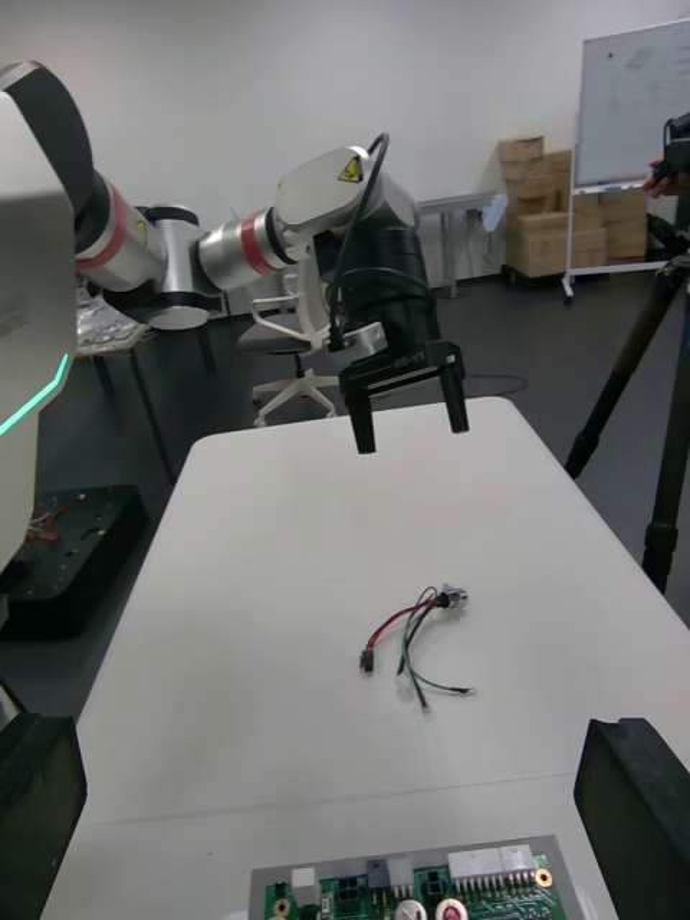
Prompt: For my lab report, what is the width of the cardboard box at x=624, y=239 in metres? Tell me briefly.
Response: For the cardboard box at x=624, y=239, the width is 0.32 metres.

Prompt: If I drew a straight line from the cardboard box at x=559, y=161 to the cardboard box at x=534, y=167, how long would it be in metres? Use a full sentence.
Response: A string stretched from the cardboard box at x=559, y=161 to the cardboard box at x=534, y=167 would measure 0.20 metres.

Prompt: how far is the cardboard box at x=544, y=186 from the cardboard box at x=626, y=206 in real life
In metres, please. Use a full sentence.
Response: As the crow flies, the cardboard box at x=626, y=206 to the cardboard box at x=544, y=186 is 0.66 metres.

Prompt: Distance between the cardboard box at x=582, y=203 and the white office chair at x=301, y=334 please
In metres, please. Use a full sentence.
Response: A straight line from the cardboard box at x=582, y=203 to the white office chair at x=301, y=334 would be 2.95 metres long.

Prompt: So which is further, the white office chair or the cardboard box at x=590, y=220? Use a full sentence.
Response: When the white office chair and the cardboard box at x=590, y=220 are compared by camera distance, the farther is the cardboard box.

